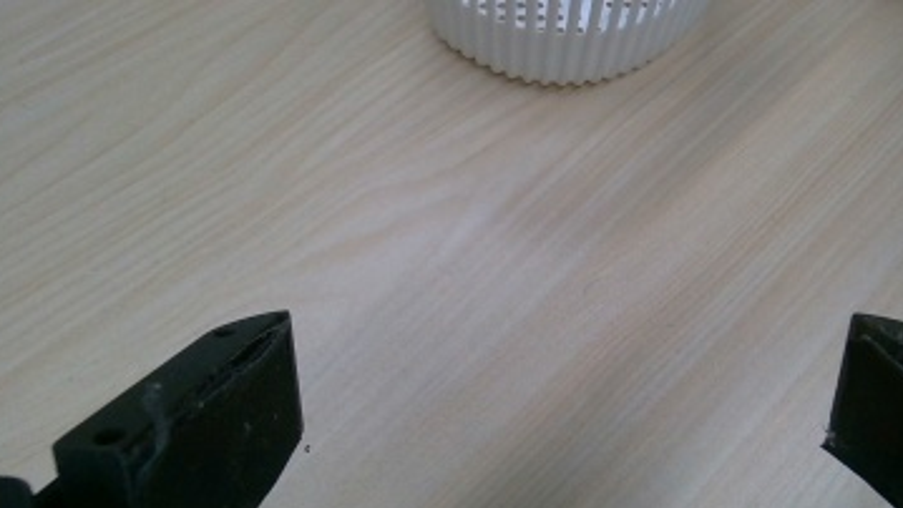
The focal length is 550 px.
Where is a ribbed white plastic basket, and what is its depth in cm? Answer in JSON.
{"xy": [544, 41], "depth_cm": 20.8}
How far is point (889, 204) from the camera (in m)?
0.216
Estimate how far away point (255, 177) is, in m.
0.213
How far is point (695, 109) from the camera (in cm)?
23.3
